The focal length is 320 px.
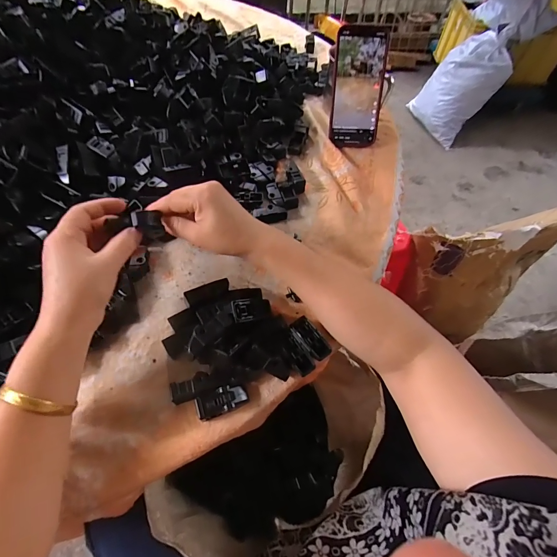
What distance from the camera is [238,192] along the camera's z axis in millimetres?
436

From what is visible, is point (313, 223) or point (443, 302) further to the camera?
point (443, 302)

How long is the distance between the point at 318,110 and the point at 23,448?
57.8cm

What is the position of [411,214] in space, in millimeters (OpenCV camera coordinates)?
(516, -250, 1249)

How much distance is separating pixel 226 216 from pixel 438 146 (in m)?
1.40

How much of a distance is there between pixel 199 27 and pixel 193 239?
0.41m

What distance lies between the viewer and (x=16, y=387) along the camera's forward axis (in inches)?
9.47

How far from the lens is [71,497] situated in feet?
0.89

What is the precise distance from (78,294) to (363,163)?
420 mm

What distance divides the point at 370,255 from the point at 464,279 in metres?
0.41

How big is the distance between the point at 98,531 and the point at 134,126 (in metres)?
0.57

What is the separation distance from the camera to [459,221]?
1.24 metres

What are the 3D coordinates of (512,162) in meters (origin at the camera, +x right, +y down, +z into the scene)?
(0.897, -0.444, 1.232)

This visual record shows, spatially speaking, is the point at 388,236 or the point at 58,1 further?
the point at 58,1

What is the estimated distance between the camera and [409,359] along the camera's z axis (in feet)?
1.02

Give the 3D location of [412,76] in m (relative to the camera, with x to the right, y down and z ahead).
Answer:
(0.651, -0.986, 1.565)

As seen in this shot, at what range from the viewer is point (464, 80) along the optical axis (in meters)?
1.19

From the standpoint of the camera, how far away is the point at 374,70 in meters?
0.46

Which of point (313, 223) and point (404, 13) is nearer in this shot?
point (313, 223)

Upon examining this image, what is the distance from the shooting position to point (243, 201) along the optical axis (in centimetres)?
43.0

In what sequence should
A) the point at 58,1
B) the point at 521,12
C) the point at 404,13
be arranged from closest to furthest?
the point at 58,1 → the point at 521,12 → the point at 404,13

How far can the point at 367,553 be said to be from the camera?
308 mm

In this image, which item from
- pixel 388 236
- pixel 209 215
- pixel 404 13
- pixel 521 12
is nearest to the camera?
pixel 209 215
